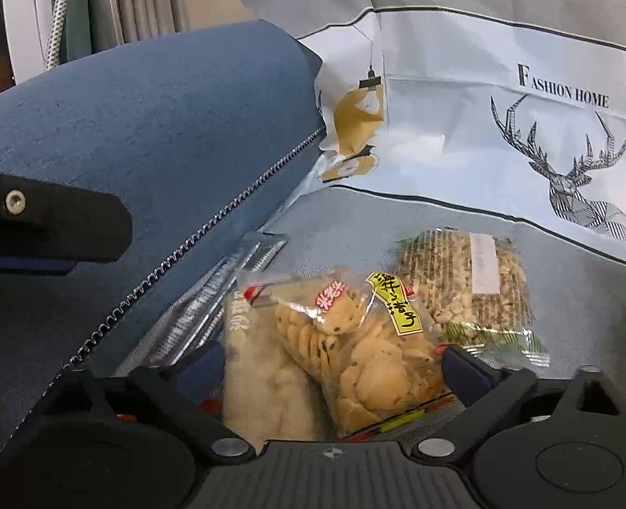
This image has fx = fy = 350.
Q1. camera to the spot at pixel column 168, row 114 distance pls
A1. 0.183 metres

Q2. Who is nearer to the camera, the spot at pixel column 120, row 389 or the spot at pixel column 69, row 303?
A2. the spot at pixel column 120, row 389

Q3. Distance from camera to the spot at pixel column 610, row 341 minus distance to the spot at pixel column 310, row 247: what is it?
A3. -0.097 metres

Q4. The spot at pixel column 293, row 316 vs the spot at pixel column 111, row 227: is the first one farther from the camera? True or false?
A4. true

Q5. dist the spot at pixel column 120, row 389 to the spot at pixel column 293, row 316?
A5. 0.092 metres

